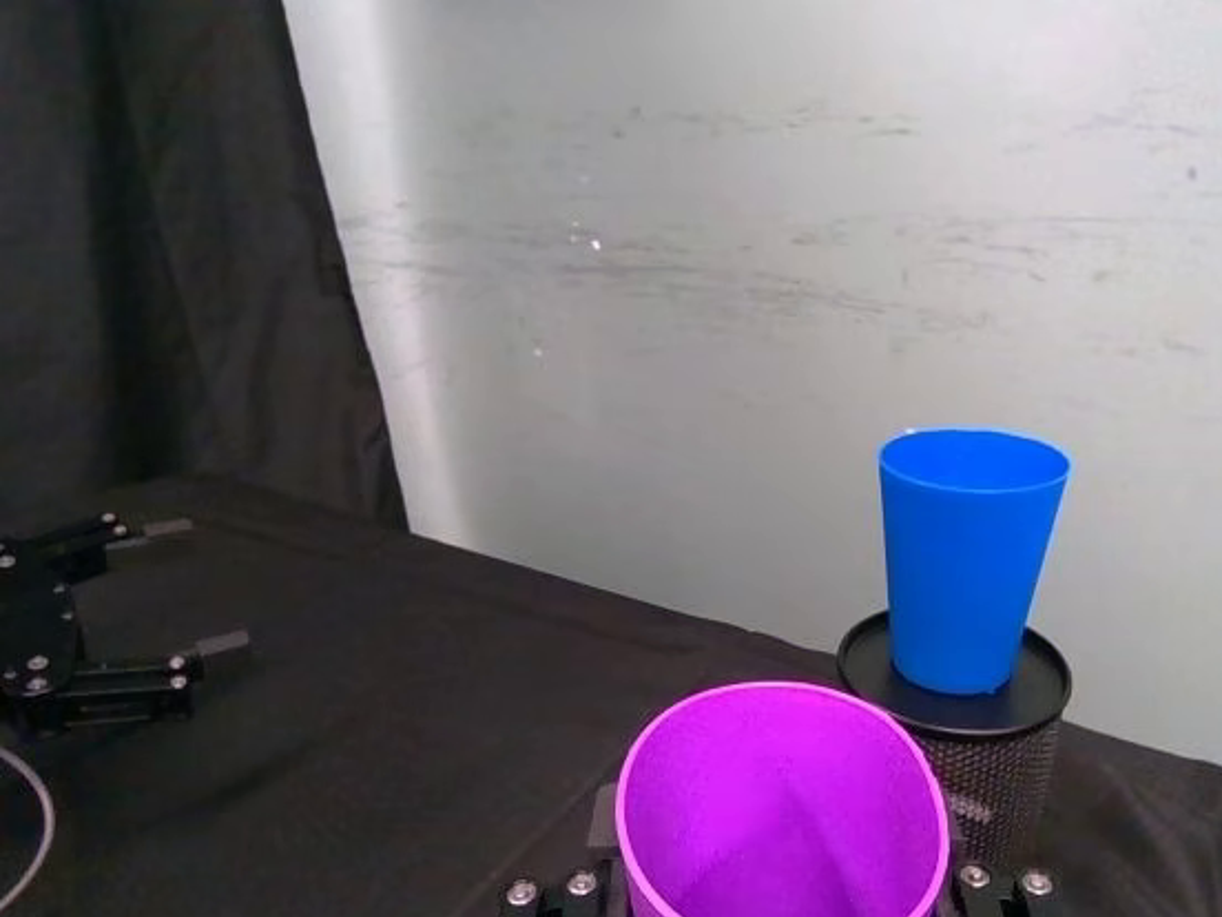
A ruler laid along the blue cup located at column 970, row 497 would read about 9.6 cm.
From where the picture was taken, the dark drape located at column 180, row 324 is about 80.9 cm away.
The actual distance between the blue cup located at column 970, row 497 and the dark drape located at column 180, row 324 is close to 80.9 cm.
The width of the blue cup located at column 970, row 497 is 5.1 cm.
